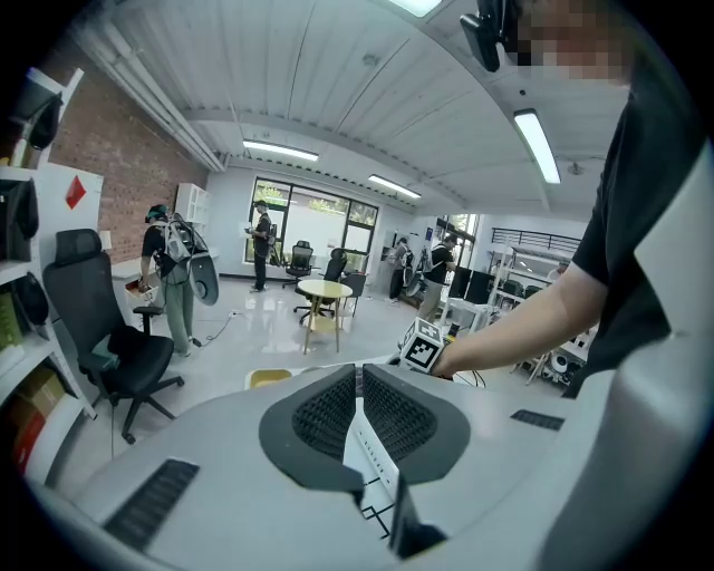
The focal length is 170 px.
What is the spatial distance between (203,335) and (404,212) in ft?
19.261

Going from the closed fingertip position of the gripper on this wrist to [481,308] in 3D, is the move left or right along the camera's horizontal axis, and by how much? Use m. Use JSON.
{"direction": "right", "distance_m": 1.860}

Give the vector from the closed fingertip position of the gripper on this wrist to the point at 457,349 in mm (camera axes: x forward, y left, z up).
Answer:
(198, -200, -84)

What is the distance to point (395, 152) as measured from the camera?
8.041 feet

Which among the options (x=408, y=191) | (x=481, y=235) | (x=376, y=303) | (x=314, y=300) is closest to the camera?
(x=314, y=300)

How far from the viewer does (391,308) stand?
3.969 metres

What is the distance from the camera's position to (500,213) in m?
3.024

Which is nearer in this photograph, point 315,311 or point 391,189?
point 315,311

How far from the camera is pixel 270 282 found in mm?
4037

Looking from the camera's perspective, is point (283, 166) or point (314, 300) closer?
point (314, 300)

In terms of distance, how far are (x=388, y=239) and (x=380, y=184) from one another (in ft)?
5.194

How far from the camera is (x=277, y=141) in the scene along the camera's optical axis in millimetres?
2443

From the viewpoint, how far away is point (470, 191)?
10.157ft

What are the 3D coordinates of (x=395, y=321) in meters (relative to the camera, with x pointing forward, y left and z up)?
(3.229, -0.739, -0.748)

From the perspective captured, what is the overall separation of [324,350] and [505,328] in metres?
1.969

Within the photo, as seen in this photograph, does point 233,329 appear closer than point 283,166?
Yes

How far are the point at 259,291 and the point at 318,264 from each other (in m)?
1.994

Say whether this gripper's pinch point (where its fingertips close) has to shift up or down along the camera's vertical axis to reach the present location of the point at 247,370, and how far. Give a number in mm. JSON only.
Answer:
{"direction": "down", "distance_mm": 770}

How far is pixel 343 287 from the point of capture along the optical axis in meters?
2.014

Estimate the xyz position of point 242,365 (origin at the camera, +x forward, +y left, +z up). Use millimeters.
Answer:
(1363, 1124, -796)

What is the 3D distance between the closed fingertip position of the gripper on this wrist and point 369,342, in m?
2.359

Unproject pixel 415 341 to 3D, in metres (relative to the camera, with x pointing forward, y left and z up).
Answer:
(0.309, -0.112, -0.113)

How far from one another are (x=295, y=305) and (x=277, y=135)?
3.177 metres

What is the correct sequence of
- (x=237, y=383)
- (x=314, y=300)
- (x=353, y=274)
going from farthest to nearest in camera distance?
1. (x=353, y=274)
2. (x=314, y=300)
3. (x=237, y=383)

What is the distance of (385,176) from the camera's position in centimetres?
360.5

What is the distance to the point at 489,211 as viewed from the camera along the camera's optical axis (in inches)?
128.07

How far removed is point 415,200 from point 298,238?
370.1 centimetres
